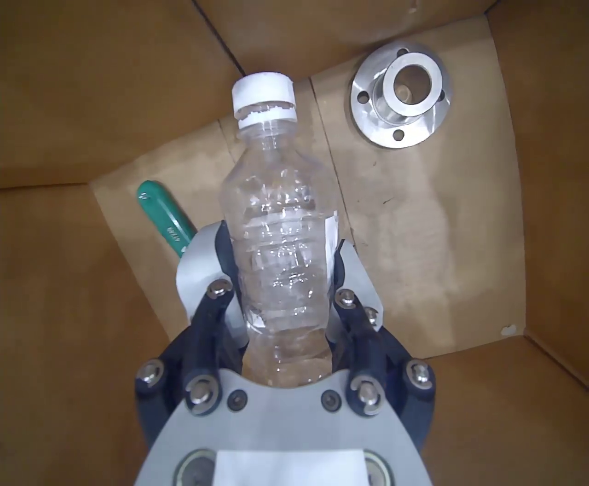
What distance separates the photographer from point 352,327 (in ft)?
0.26

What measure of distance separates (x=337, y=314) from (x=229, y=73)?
0.511ft

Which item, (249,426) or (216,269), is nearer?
(249,426)

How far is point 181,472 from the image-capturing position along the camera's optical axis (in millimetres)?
49

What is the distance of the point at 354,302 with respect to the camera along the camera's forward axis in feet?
0.30

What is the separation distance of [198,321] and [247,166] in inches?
2.73

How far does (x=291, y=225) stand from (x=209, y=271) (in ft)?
0.14

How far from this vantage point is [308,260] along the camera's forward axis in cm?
10.9

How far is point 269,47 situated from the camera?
12.4cm

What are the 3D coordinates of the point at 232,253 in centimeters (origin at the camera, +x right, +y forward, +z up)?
(-2.8, 11.2, -0.4)

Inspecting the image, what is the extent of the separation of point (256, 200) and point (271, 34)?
9.8 centimetres

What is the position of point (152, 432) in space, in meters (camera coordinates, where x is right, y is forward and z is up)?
(-0.037, 0.057, -0.052)

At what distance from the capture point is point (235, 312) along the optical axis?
9.2 centimetres

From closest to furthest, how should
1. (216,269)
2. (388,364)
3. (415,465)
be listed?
(415,465), (388,364), (216,269)

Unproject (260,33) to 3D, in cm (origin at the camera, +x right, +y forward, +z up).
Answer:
(-1.4, 11.1, 11.3)

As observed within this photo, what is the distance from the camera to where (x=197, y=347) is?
0.07m

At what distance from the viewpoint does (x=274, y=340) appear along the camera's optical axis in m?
0.12

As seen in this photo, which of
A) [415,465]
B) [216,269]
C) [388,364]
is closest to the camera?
[415,465]

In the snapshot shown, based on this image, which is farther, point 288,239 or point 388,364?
point 288,239

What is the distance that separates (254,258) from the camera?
0.11 metres

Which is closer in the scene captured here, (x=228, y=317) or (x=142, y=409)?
(x=142, y=409)

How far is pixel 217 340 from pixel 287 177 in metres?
0.07
